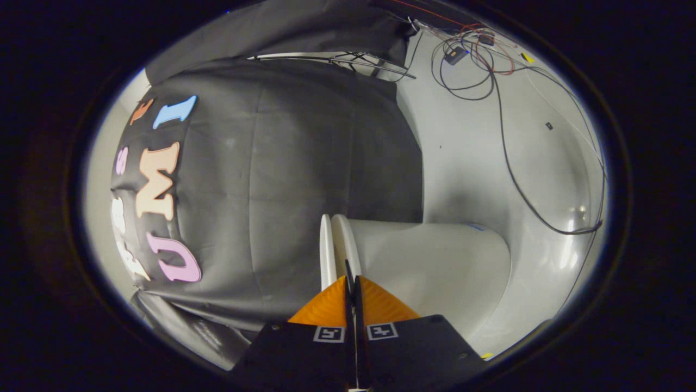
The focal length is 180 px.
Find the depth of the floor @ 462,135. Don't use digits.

thirty-two centimetres

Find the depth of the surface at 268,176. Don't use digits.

forty-seven centimetres

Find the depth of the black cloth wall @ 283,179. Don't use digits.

forty-eight centimetres

